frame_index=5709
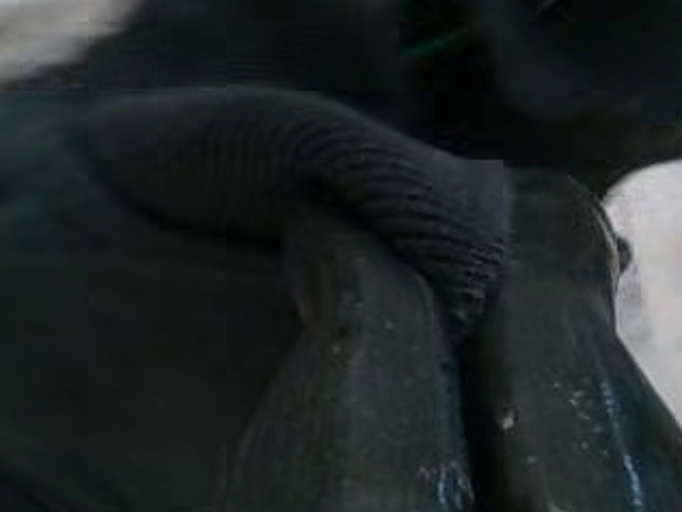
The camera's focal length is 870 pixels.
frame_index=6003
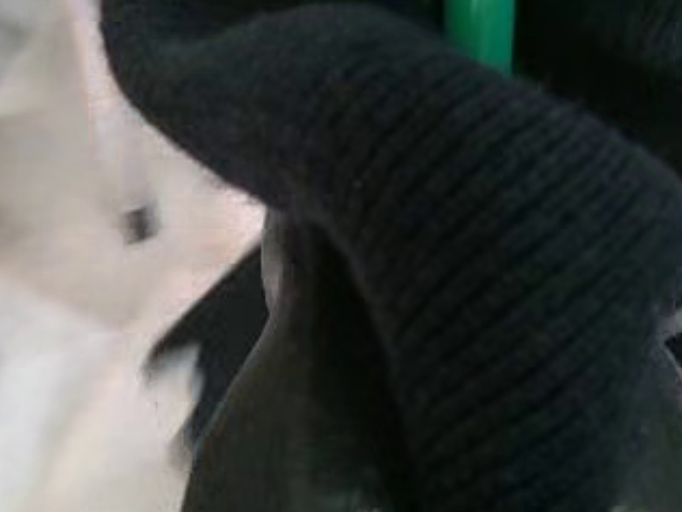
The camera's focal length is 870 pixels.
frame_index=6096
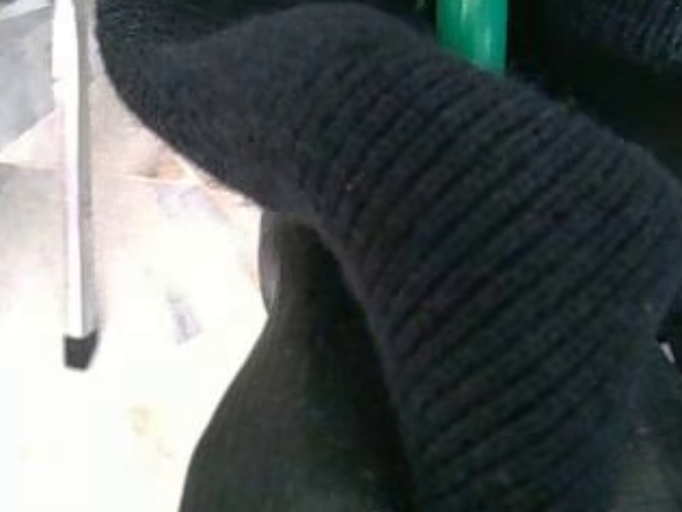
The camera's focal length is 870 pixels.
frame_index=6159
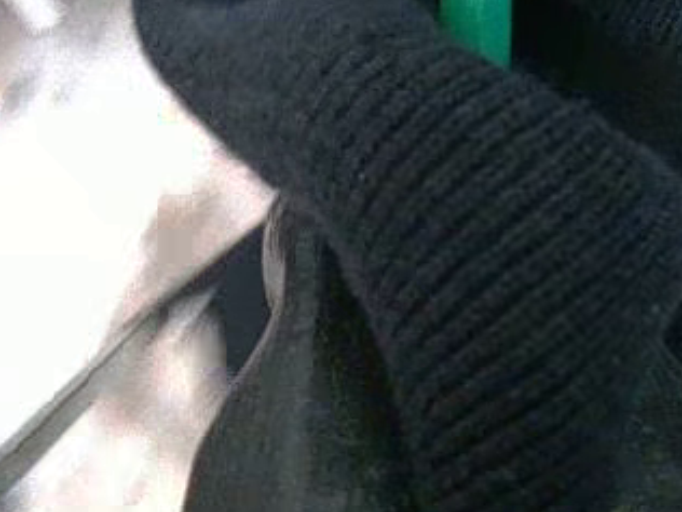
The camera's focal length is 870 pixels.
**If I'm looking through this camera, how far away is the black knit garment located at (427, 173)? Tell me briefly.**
The depth is 5.6 cm.

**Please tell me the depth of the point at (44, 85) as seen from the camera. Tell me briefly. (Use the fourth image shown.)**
102.1 cm from the camera.

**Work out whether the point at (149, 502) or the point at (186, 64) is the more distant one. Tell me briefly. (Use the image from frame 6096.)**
The point at (149, 502) is the farther one.

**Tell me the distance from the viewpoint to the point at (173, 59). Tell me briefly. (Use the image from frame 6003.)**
7.0 cm.

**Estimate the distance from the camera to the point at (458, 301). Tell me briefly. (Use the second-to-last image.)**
About 5.5 cm.

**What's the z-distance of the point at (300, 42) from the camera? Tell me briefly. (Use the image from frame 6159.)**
I'd say 6.2 cm.

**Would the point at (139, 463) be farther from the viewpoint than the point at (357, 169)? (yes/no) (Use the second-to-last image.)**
Yes

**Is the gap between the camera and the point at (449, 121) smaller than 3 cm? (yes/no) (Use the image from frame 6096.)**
No

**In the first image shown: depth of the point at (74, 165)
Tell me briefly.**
That's 11.5 cm.

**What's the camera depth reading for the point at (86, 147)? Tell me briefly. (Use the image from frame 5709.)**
11.3 cm, roughly.

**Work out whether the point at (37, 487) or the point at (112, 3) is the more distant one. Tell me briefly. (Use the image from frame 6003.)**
The point at (37, 487) sits farther back.

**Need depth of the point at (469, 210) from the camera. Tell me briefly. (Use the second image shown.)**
Roughly 5.5 cm.

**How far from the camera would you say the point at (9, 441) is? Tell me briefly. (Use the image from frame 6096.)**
I'd say 76.2 cm.

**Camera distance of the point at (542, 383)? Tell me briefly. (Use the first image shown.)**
Its depth is about 6.2 cm.

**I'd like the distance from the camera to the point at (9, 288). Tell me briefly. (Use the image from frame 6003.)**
85.6 cm, roughly.

